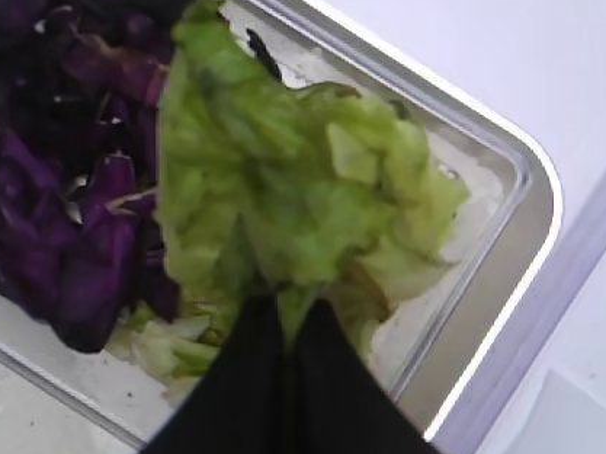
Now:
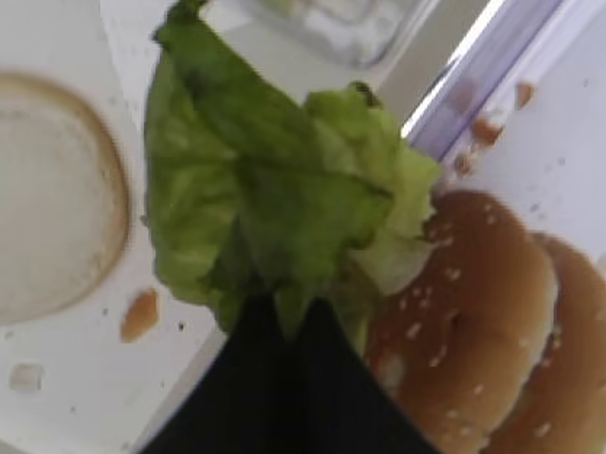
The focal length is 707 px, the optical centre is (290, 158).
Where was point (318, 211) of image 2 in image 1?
moved
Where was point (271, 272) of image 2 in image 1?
moved
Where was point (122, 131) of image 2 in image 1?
out of view
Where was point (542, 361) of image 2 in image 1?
out of view
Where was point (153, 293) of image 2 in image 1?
out of view
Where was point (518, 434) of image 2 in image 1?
out of view
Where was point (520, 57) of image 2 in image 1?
out of view
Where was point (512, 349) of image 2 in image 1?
out of view
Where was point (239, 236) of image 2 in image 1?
moved
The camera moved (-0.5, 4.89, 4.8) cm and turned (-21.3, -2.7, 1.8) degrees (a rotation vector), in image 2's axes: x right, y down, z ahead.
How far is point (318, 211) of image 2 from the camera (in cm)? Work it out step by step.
Same point in image 1: it moved, so can't triangulate
Depth by eye ~ 10.8 cm
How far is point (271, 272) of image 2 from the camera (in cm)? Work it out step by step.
Same point in image 1: it moved, so can't triangulate
Depth by eye ~ 11.0 cm
